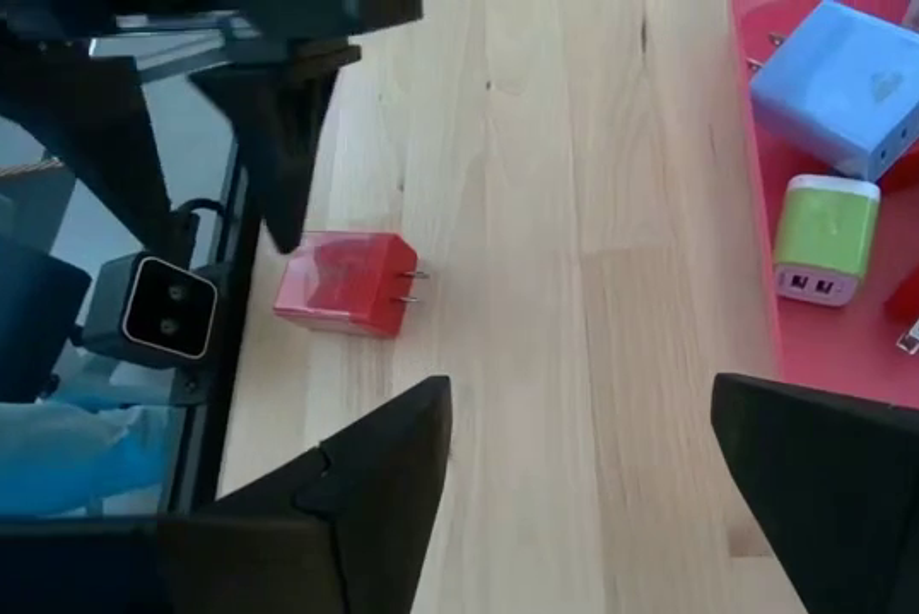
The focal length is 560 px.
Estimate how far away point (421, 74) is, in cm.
33.0
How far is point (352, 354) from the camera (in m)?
0.274
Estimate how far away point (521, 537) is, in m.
0.222
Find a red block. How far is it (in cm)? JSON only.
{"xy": [347, 276], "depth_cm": 25.9}
